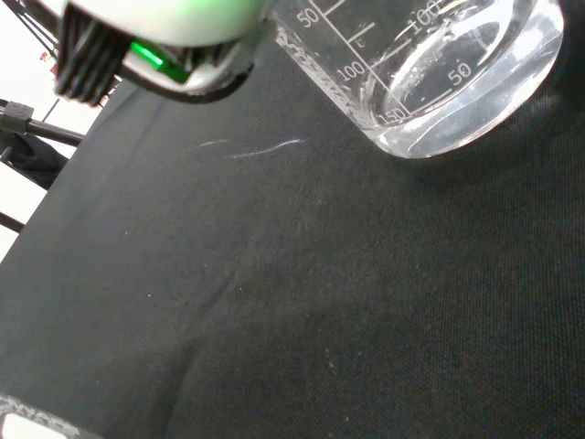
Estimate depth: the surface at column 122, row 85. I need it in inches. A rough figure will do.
29 inches
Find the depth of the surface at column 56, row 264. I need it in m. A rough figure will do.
0.42 meters
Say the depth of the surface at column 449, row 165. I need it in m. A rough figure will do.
0.16 meters
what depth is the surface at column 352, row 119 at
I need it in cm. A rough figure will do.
17 centimeters
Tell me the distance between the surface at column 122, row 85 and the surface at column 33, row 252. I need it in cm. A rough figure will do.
31 centimeters
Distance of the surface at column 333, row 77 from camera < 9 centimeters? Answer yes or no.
no
